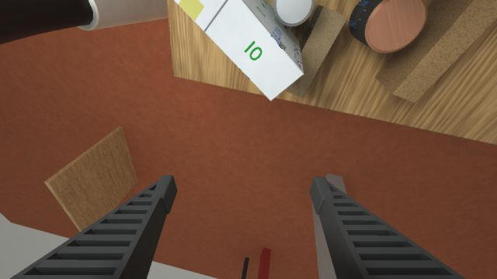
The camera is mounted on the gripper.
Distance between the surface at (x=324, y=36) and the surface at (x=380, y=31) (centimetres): 7.5
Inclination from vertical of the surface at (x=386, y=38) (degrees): 90
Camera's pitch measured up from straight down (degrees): 37
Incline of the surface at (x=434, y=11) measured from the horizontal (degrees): 90
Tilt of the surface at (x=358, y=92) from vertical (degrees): 90
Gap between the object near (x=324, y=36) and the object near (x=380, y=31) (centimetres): 2.2
